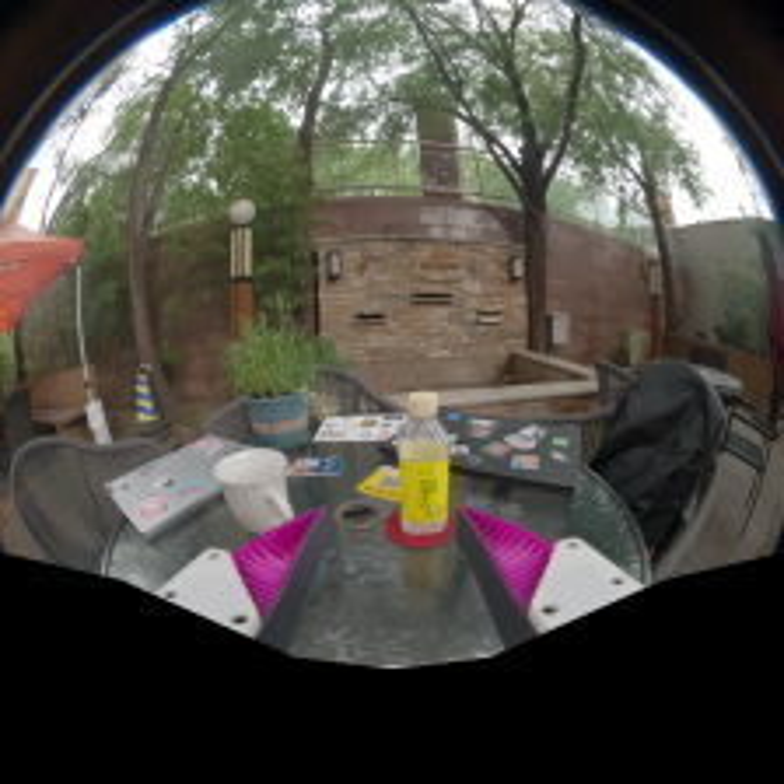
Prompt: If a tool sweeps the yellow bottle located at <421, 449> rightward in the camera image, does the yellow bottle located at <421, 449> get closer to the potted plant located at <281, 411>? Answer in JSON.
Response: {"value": "no"}

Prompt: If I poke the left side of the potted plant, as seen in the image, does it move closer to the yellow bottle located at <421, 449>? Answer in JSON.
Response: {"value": "yes"}

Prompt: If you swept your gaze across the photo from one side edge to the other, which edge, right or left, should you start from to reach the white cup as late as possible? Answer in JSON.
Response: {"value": "right"}

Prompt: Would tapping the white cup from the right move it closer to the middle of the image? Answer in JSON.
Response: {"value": "no"}

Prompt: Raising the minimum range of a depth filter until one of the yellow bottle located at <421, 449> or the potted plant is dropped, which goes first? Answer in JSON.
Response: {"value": "the yellow bottle"}

